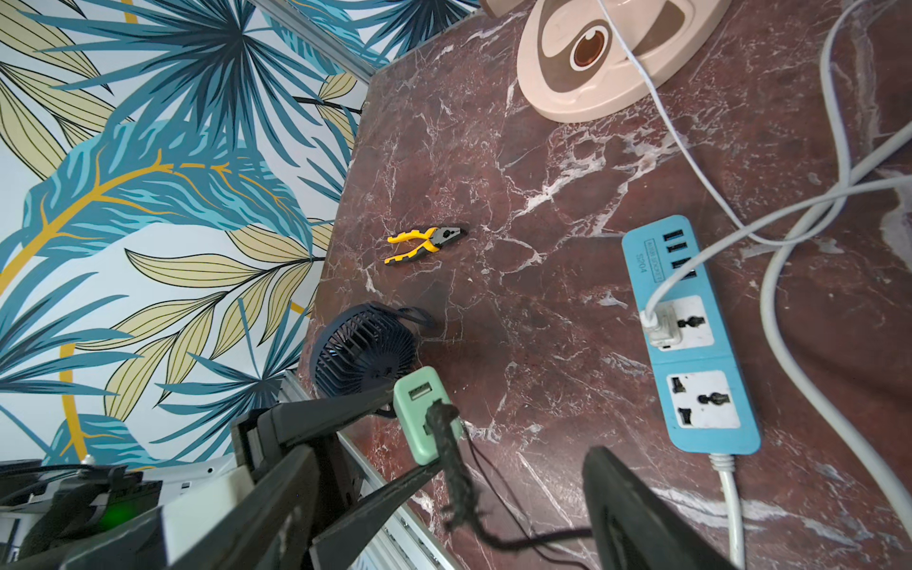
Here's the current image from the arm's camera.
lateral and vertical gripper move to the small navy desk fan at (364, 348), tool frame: 10.5 cm left / 15.9 cm down
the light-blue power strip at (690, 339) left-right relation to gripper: Right
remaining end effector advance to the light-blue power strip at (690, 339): 12.6 cm
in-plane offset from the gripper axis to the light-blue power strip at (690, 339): 17.2 cm right / 5.0 cm down
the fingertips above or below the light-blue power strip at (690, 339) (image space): Below
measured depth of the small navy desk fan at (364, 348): 39.6 cm
